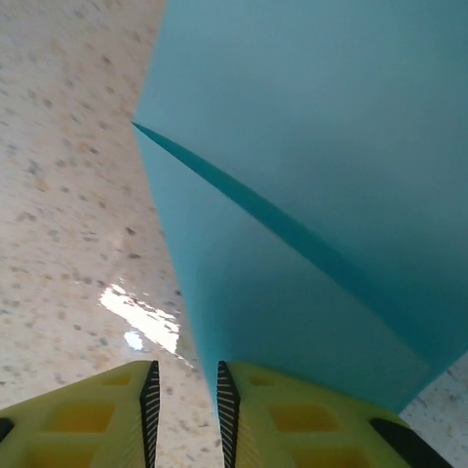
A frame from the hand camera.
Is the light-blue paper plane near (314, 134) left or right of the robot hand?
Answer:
right
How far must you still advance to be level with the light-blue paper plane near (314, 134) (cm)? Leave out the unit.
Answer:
2.4
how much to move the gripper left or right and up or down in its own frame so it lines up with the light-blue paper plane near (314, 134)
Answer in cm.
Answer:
3.0 to the right, 5.4 up
